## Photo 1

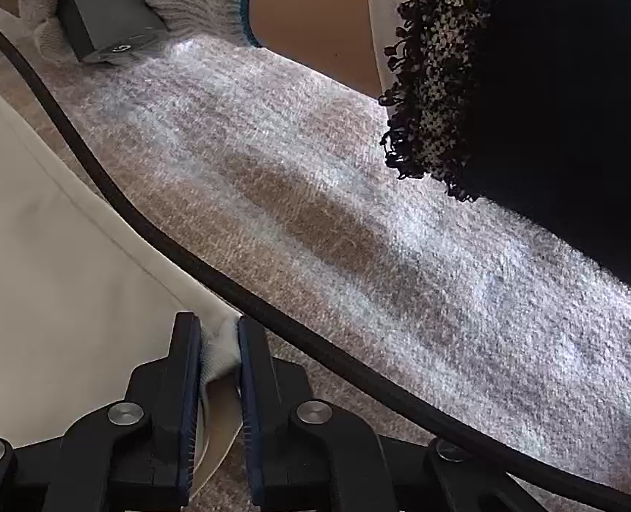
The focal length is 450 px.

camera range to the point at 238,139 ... 0.183 m
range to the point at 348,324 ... 0.144 m
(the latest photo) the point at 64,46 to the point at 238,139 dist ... 0.087 m
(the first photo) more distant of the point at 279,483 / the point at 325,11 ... the point at 325,11
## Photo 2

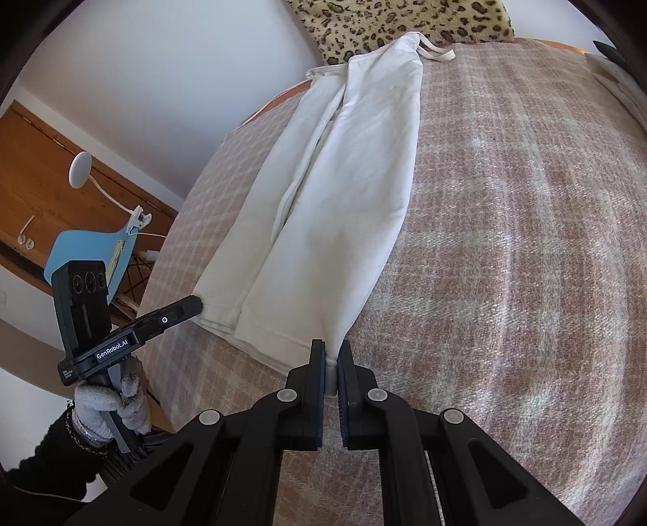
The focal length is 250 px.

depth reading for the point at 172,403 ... 0.213 m
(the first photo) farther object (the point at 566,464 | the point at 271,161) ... the point at 271,161
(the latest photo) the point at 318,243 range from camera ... 0.170 m
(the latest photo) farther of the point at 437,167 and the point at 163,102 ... the point at 163,102
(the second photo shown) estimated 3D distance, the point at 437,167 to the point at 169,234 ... 0.555 m
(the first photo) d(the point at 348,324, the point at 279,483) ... 0.081 m
